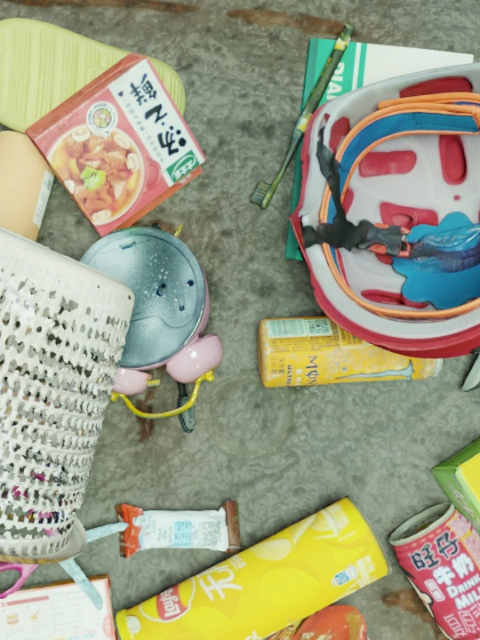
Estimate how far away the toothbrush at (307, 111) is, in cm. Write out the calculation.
Edge pixels: (351, 26), (257, 206)
True span across the view ~ 18.2 cm
Span in pixels = sqrt((351 - 257)**2 + (206 - 26)**2) = 203 px
Focal length ~ 820 px
Distance = focal length * true span / span in pixels = 820 * 18.2 / 203 = 73.5 cm
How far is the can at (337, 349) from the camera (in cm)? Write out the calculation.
Edge pixels: (259, 369), (442, 360)
True span across the view ~ 15.4 cm
Span in pixels = sqrt((442 - 259)**2 + (369 - 360)**2) = 183 px
Distance = focal length * true span / span in pixels = 820 * 15.4 / 183 = 69.0 cm
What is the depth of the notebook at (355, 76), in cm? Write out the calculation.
Edge pixels: (326, 38), (300, 260)
True span across the view ~ 20.1 cm
Span in pixels = sqrt((326 - 300)**2 + (260 - 38)**2) = 224 px
Distance = focal length * true span / span in pixels = 820 * 20.1 / 224 = 73.6 cm
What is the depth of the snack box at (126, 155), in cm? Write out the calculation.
Edge pixels: (64, 188), (175, 106)
True span across the view ~ 11.6 cm
Span in pixels = sqrt((175 - 64)**2 + (188 - 106)**2) = 138 px
Distance = focal length * true span / span in pixels = 820 * 11.6 / 138 = 68.9 cm
